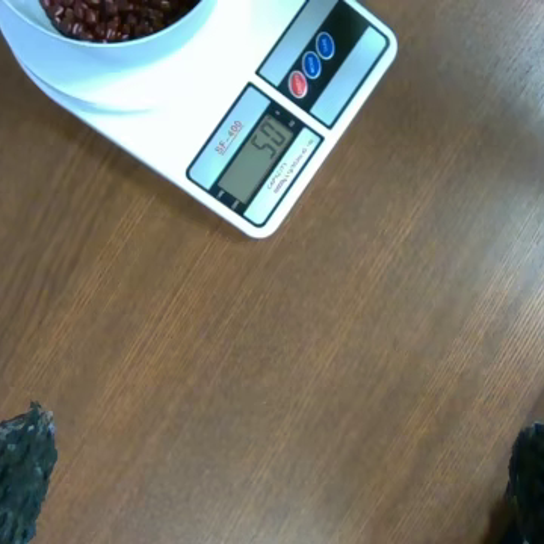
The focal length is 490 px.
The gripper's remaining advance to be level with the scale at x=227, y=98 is 231 mm.
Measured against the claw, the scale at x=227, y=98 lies left.
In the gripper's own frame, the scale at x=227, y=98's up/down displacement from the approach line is 38 mm up.
